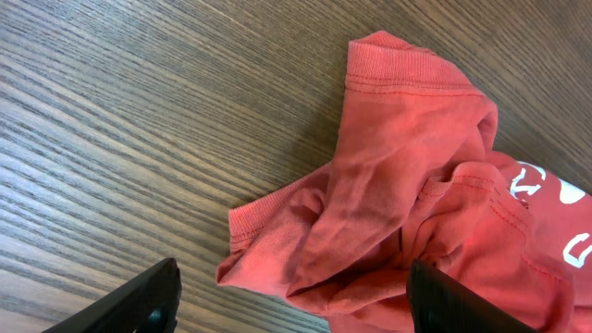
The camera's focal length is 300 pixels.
In gripper-forward terms, how far away is the red T-shirt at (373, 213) from the tips (cm)? Answer: 5.1
gripper axis vs the red T-shirt: inside 3 cm? (yes/no) Answer: No
